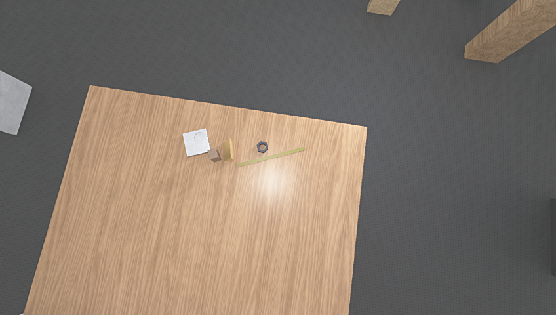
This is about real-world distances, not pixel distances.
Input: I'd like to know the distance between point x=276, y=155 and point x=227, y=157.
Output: 179 millimeters
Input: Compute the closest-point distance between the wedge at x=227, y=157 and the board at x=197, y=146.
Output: 44 millimeters
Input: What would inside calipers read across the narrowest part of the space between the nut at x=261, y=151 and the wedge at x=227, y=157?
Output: 91 millimeters
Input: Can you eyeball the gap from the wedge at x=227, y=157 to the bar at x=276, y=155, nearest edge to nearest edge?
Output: 20 millimeters
